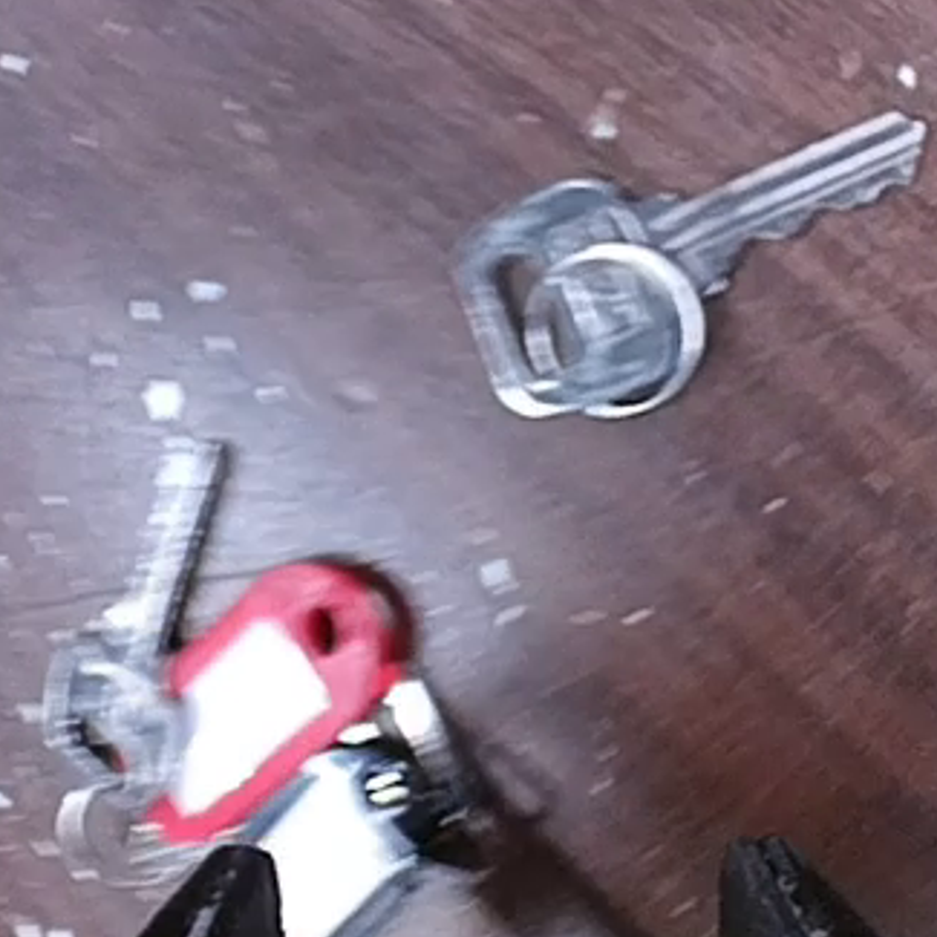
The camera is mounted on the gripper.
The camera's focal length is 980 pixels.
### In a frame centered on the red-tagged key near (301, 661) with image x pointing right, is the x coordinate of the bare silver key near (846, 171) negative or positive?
Positive

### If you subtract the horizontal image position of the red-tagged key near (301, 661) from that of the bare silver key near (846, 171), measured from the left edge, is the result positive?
Yes

